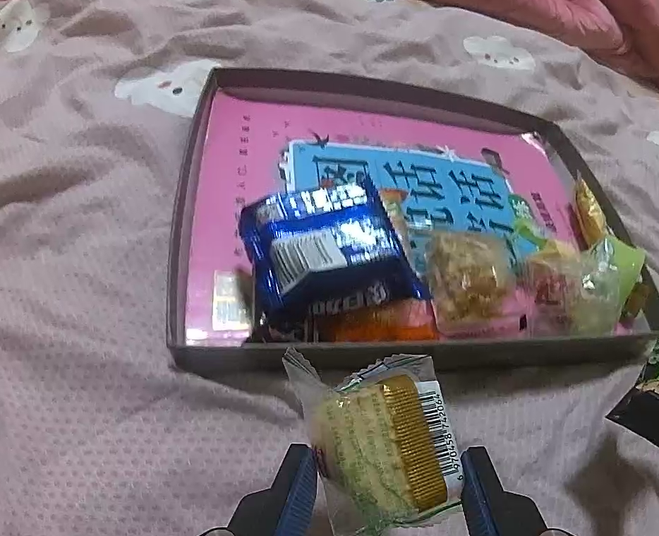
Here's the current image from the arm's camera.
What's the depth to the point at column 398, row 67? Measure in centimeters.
37.1 cm
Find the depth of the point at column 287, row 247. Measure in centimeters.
17.8 cm
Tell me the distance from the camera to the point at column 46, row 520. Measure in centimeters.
12.2 cm
